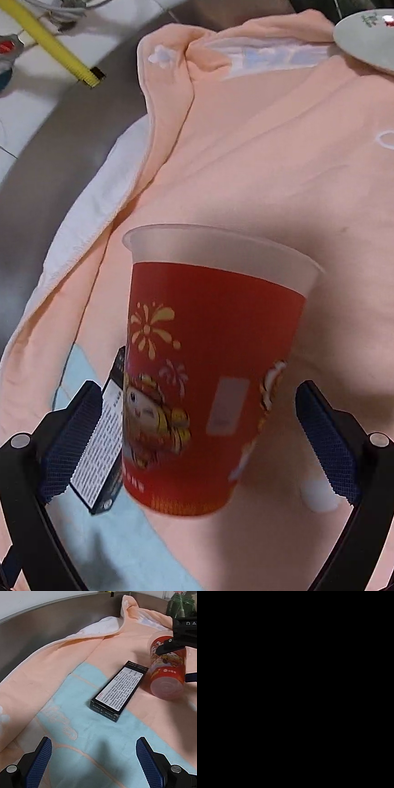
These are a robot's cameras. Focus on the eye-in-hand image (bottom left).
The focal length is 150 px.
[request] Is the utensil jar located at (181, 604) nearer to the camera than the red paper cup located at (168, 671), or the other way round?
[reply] The red paper cup
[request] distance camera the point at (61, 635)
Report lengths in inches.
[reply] 11.8 in
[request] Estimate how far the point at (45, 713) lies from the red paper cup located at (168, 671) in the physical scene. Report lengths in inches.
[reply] 7.4 in
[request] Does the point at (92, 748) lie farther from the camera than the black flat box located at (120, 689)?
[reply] No
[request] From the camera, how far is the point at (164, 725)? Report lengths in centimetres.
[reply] 19.7 cm
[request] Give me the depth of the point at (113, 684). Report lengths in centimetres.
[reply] 21.9 cm
